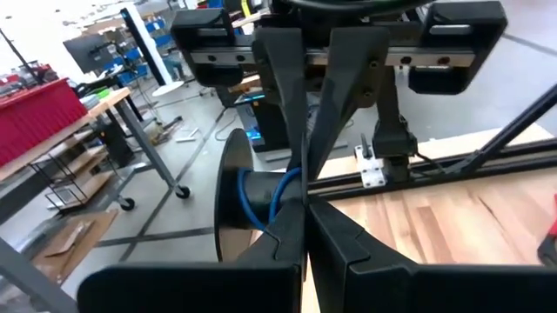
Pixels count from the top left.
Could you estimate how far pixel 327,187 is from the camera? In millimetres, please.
Around 725 mm.
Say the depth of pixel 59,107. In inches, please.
About 52 in.
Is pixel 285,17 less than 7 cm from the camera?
nope
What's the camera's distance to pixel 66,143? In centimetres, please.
Roughly 196 cm.
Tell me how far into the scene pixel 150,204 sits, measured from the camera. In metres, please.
Looks like 2.40 m.
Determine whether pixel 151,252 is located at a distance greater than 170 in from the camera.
nope
